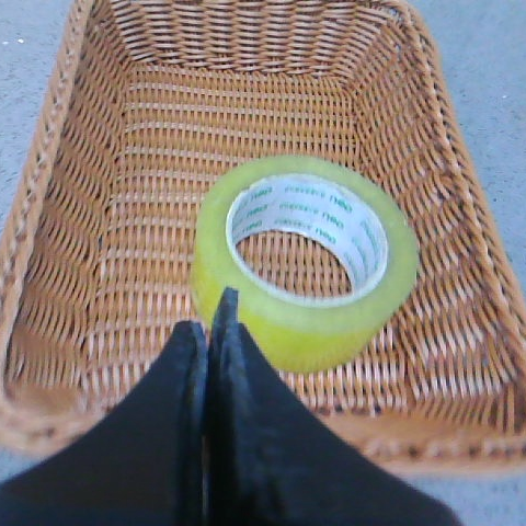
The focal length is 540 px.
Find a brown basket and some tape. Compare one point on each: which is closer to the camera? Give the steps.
Brown basket: at (172, 92), depth ≈ 40.2 cm
Tape: at (313, 197), depth ≈ 29.8 cm
Depths: 29.8 < 40.2
Answer: tape
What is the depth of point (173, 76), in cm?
41.3
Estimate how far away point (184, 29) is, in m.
0.408
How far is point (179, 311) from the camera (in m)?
0.293
